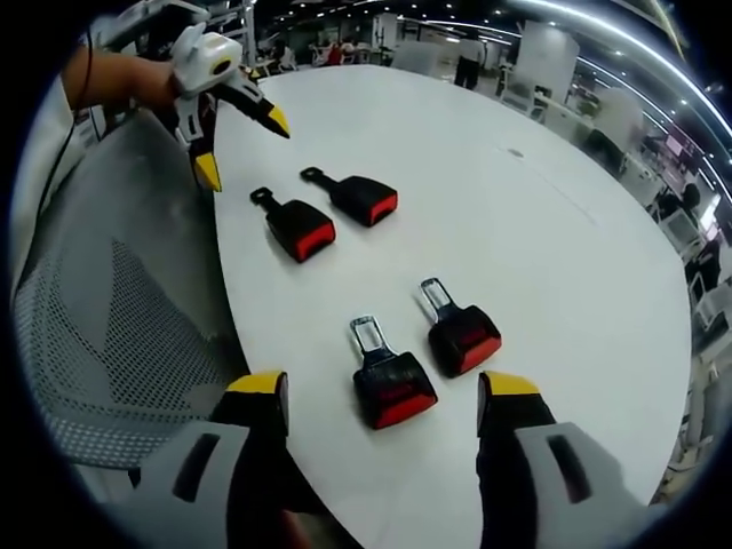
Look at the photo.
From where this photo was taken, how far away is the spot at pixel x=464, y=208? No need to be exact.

33cm

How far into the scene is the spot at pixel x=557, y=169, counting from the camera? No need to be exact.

46cm

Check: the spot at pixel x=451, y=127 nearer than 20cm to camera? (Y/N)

N

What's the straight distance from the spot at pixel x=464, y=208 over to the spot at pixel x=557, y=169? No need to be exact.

42cm

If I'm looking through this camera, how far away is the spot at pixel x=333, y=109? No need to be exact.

53cm

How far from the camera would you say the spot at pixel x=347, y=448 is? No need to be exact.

15cm

